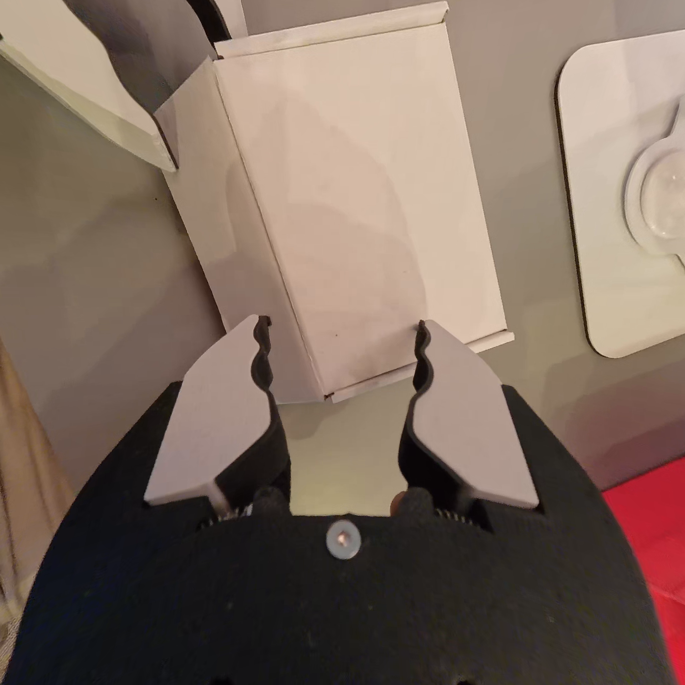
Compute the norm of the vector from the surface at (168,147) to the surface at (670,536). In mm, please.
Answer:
379mm
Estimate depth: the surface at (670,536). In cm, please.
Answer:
19.6cm
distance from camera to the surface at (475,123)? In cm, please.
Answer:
19.2cm
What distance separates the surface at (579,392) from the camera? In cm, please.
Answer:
23.5cm
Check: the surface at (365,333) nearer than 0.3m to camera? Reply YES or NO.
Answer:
YES
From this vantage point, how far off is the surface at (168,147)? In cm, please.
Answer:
12.9cm
